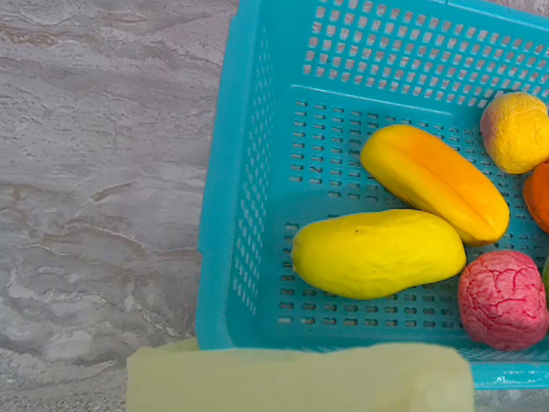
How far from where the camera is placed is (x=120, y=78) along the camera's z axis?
43.5 cm

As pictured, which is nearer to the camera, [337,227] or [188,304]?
[337,227]

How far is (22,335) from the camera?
0.37 m

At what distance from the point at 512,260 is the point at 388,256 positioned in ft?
0.30

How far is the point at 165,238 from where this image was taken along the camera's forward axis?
0.40 m

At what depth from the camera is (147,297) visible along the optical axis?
386 mm

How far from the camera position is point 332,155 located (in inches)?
17.05

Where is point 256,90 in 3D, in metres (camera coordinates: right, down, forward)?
(-0.008, -0.068, 0.347)

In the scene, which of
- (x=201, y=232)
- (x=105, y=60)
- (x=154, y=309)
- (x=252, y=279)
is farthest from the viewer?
(x=105, y=60)

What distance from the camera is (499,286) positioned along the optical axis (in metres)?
0.35

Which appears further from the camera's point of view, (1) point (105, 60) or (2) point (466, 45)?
(1) point (105, 60)

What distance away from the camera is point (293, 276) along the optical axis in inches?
15.71

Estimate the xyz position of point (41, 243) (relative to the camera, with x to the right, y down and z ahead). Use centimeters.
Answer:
(-13.5, 2.0, 39.1)

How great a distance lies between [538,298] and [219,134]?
235 mm

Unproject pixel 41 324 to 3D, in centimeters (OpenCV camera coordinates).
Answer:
(-12.9, 6.4, 37.6)

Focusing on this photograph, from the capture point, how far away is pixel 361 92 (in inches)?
17.72

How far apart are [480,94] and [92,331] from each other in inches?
13.07

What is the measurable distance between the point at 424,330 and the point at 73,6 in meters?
0.35

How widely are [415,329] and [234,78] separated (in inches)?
8.39

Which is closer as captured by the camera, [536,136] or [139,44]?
[536,136]

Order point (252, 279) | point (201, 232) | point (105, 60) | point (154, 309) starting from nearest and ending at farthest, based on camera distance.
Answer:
1. point (201, 232)
2. point (252, 279)
3. point (154, 309)
4. point (105, 60)

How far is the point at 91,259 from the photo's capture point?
391mm

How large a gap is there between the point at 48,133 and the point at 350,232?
0.21 m
